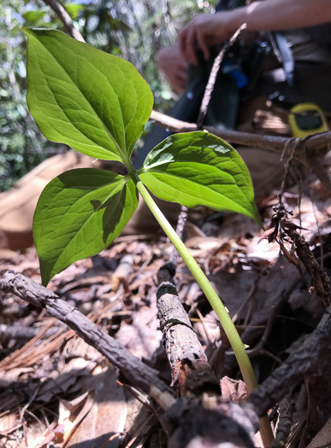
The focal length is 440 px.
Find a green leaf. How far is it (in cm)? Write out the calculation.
Pixel: (85, 96)
Opposite edges: (23, 30), (136, 141)
Size in pixels = sqrt((136 - 23)^2 + (141 - 30)^2) = 158 px
Physical size ≈ 7.2 cm
Distance from the camera = focal length * physical size / size in pixels = 440 * 7.2 / 158 = 20.1 cm
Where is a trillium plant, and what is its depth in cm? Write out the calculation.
Pixel: (110, 133)
Opposite edges: (26, 28), (254, 386)
Size in pixels = sqrt((254 - 26)^2 + (386 - 28)^2) = 424 px
Physical size ≈ 20.4 cm
Distance from the camera = focal length * physical size / size in pixels = 440 * 20.4 / 424 = 21.2 cm
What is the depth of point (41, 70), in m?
0.195
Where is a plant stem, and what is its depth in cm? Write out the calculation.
Pixel: (212, 300)
Opposite edges: (132, 172), (271, 441)
Size in pixels = sqrt((271 - 132)^2 + (441 - 172)^2) = 303 px
Physical size ≈ 12.8 cm
Distance from the camera = focal length * physical size / size in pixels = 440 * 12.8 / 303 = 18.6 cm
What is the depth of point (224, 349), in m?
0.247
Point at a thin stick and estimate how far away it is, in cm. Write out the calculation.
Pixel: (215, 76)
Opposite edges: (197, 126), (244, 23)
Size in pixels = sqrt((244 - 197)^2 + (126 - 23)^2) = 113 px
Physical size ≈ 7.8 cm
Distance from the camera = focal length * physical size / size in pixels = 440 * 7.8 / 113 = 30.4 cm
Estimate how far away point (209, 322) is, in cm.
29.2
